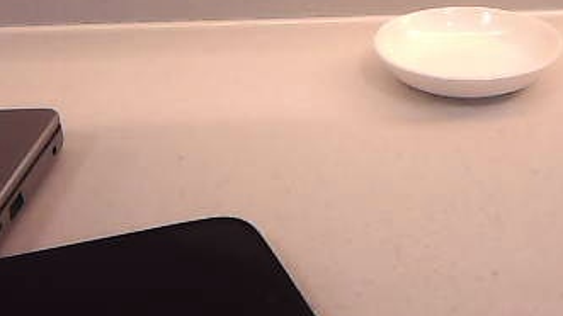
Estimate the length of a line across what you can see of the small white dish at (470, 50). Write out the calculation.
Real span ≈ 9.9 cm
Edges: (375, 53), (560, 53)
Apparent span = 560 − 375 = 185 px
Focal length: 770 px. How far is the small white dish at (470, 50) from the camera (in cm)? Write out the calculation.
Depth = focal length × real span ÷ apparent span = 770 × 9.9 ÷ 185 = 41.2 cm
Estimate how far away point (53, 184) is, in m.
0.343
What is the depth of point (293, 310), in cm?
25.7
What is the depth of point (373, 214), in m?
0.315
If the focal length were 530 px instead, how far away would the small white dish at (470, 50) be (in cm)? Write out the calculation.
Depth = focal length × real span ÷ apparent span = 530 × 9.9 ÷ 185 = 28.4 cm
